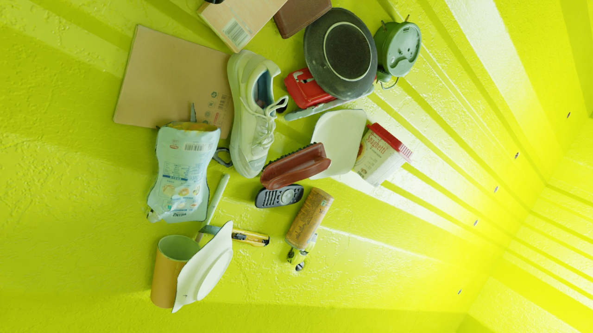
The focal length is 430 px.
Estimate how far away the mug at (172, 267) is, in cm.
78.9
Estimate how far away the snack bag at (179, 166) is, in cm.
71.7
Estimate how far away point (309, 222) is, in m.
0.969
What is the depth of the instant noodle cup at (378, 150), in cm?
103.4
